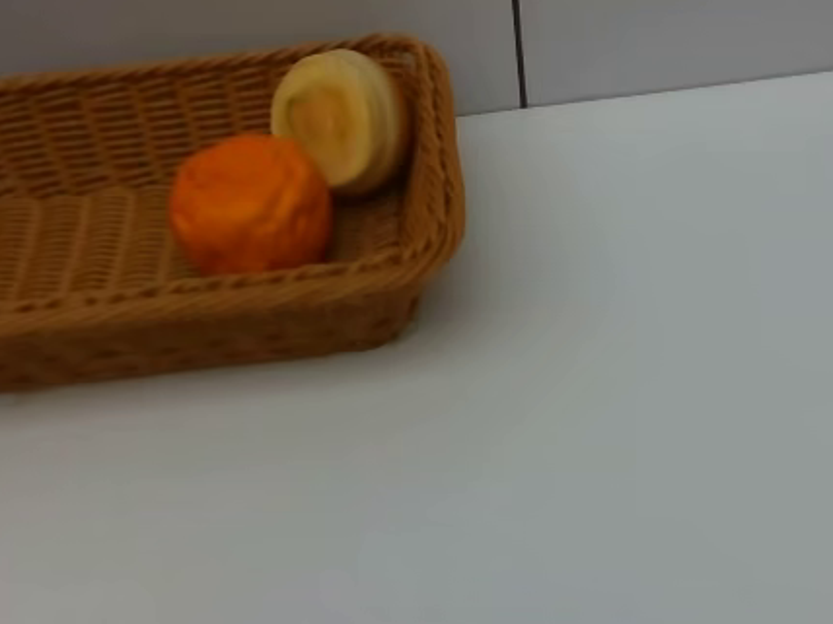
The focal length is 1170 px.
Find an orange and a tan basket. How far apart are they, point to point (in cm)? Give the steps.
Orange: pixel (250, 199), depth ≈ 52.9 cm
Tan basket: pixel (37, 273), depth ≈ 58.8 cm
Gap in the image plane ≈ 12.1 cm
Depth gap = 58.8 - 52.9 = 5.9 cm
Total distance = √(gap in the image plane² + depth gap²) = √(12.1² + 5.9²) = 13.5 cm
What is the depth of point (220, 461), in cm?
50.7
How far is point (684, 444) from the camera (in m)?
0.493
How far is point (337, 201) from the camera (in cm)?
61.4
